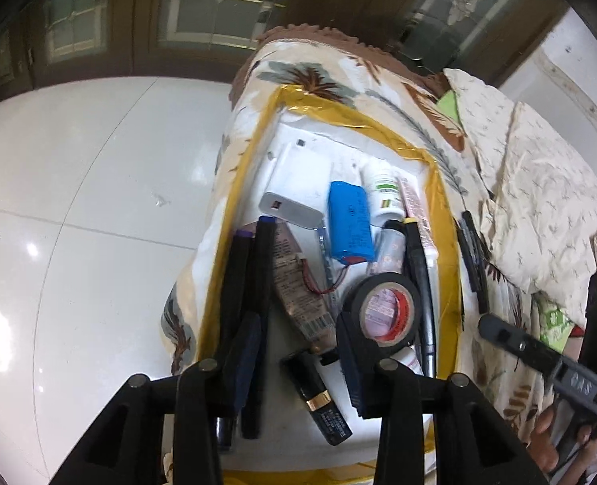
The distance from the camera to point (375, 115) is 29.7cm.
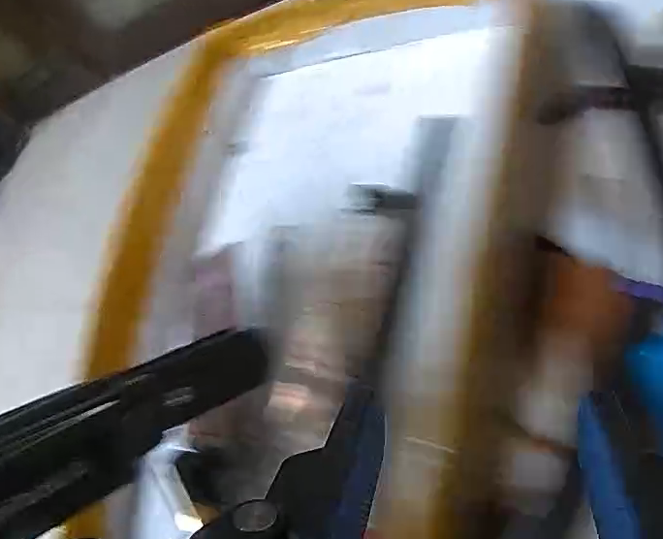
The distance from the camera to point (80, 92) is 193.5cm.
